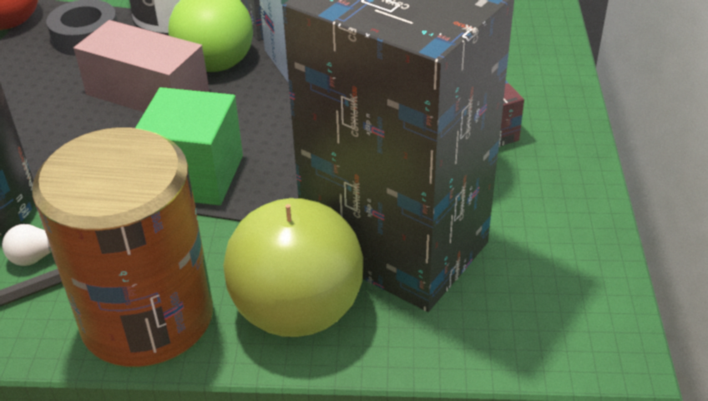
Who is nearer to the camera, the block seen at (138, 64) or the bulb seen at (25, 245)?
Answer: bulb
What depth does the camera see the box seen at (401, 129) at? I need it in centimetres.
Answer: 44.3
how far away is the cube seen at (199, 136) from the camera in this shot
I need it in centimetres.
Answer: 55.4
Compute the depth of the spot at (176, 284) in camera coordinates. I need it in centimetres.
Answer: 46.2
